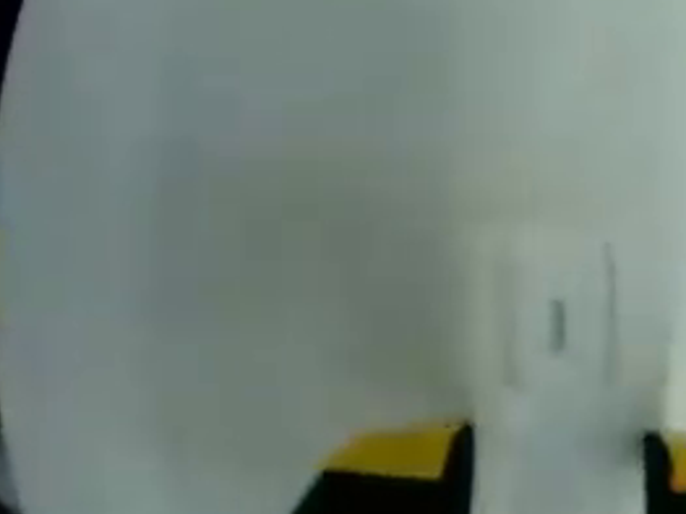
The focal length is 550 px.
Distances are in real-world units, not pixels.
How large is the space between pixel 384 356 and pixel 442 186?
4.5 centimetres

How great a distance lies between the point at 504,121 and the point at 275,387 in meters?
0.093

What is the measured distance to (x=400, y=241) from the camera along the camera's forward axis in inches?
5.21

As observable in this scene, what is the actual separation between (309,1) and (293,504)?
140 millimetres

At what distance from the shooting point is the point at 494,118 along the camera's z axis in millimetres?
121

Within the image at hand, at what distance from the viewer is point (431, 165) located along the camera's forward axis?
128 millimetres

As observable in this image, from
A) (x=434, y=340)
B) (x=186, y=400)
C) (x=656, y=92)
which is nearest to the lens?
(x=656, y=92)

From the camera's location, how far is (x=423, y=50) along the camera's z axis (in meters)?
0.126

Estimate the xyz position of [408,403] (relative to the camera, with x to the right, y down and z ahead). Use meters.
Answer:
(0.015, 0.037, 0.136)

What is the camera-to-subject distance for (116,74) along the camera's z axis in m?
0.164

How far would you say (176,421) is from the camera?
16.7 centimetres

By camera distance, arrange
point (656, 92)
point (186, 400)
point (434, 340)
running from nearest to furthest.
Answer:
1. point (656, 92)
2. point (434, 340)
3. point (186, 400)

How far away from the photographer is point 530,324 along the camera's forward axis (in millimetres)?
123

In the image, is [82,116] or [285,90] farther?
[82,116]

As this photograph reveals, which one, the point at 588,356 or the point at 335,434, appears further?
the point at 335,434

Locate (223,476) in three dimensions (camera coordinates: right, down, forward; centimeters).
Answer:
(-4.2, 6.8, 16.2)

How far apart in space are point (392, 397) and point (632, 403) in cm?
5.9

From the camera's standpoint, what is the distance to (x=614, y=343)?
116mm

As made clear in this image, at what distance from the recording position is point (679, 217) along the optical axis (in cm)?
10.7

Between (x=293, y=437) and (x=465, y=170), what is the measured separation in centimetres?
8.7

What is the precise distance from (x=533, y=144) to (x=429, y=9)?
0.043 meters

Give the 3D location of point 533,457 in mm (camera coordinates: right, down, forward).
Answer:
(44, 52, 126)

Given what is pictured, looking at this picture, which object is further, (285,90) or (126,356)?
(126,356)
